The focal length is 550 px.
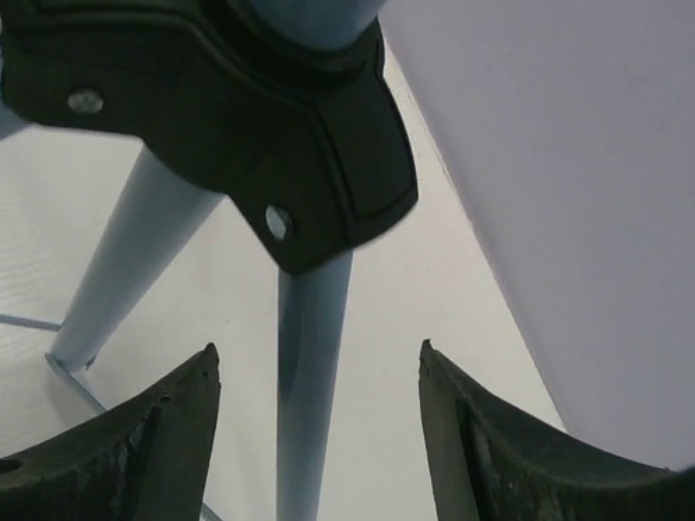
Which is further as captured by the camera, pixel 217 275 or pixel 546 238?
pixel 546 238

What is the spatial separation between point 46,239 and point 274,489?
7.71 inches

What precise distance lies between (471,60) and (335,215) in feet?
1.364

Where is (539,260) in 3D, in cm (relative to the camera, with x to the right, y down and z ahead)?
(16.2, 0.0, 46.6)

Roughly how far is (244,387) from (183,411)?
0.230 m

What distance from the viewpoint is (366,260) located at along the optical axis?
42.2 centimetres

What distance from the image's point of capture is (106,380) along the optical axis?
0.294m

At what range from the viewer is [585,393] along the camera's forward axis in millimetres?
462

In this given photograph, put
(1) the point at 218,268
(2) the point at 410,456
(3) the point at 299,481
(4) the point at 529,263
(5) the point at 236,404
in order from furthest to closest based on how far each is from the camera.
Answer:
(4) the point at 529,263, (2) the point at 410,456, (1) the point at 218,268, (5) the point at 236,404, (3) the point at 299,481

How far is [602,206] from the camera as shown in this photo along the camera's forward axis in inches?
16.35

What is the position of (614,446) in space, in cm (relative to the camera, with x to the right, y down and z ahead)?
(22.5, 15.6, 45.2)

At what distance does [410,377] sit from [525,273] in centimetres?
15.0

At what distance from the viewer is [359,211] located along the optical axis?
0.107 m

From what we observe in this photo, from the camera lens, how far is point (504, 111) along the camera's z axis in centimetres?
46.0

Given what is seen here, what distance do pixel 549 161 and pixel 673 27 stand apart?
0.388 ft

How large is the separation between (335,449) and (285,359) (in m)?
0.238

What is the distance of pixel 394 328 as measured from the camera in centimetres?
41.4

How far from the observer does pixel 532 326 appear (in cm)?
48.5

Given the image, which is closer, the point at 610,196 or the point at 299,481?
the point at 299,481

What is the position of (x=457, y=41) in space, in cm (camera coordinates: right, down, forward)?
(9.4, -18.7, 47.9)

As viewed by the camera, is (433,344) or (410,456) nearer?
(410,456)

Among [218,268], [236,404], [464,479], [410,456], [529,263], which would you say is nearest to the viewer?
[464,479]

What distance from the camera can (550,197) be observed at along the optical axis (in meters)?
0.446
